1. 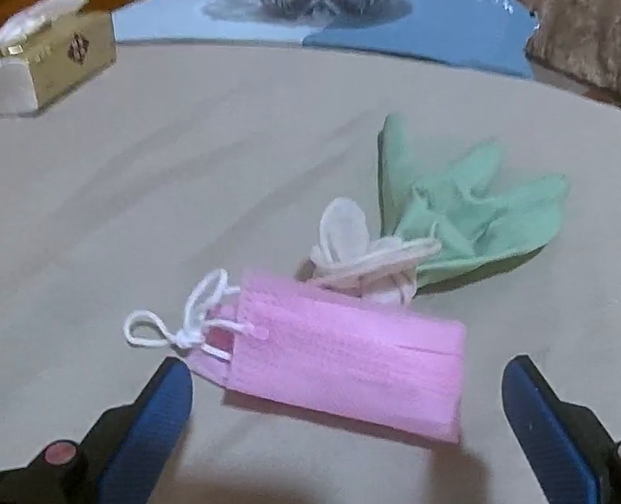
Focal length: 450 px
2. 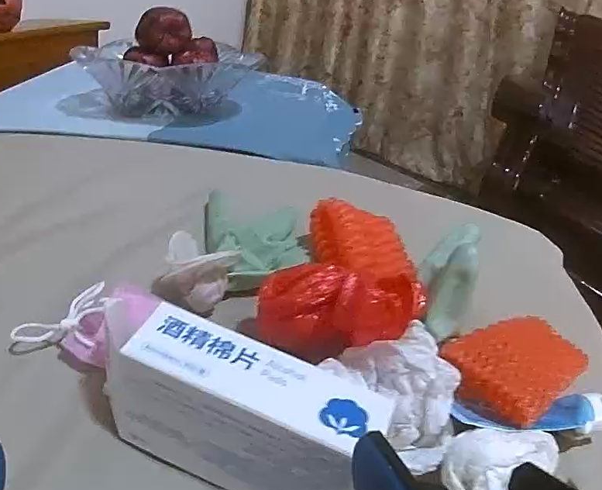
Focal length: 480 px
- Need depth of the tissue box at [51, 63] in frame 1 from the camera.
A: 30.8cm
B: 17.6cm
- A
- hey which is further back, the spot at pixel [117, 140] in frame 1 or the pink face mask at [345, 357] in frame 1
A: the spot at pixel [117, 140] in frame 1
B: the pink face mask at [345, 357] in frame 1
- A
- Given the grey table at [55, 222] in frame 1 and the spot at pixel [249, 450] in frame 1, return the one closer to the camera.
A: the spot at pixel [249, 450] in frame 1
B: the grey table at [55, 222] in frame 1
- A
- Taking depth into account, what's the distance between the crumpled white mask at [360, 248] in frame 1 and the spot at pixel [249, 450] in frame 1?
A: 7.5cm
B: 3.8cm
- A
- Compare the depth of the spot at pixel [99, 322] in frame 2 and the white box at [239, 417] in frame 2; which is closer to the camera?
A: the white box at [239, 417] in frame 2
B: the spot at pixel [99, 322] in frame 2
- A
